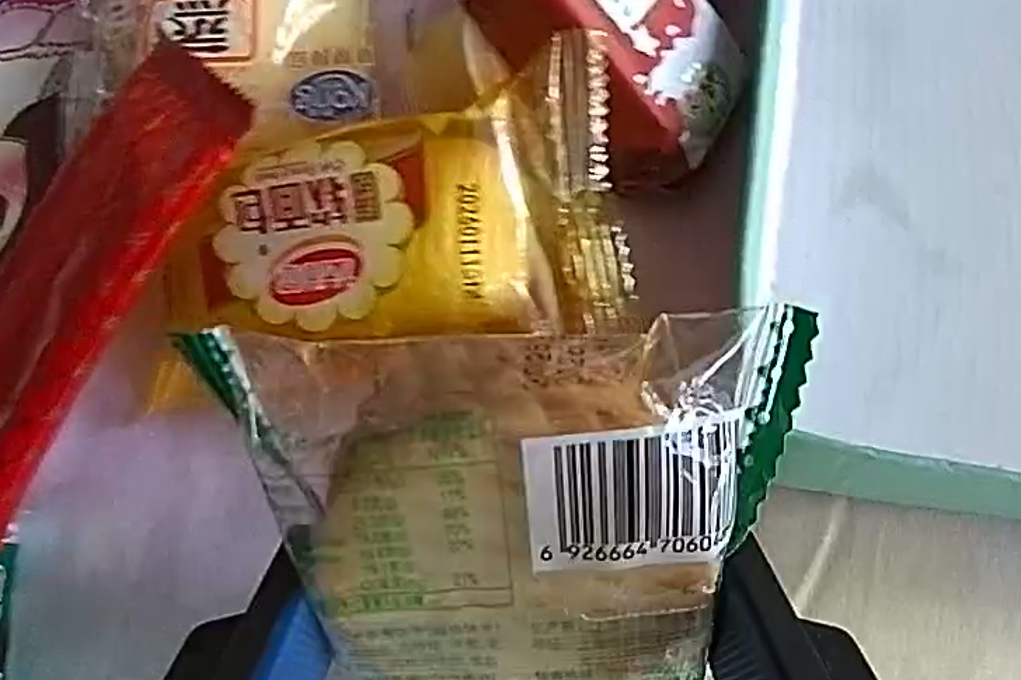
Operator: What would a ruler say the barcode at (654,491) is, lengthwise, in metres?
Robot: 0.024
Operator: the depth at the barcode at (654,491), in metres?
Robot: 0.094
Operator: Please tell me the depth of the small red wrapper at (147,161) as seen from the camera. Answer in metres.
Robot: 0.159
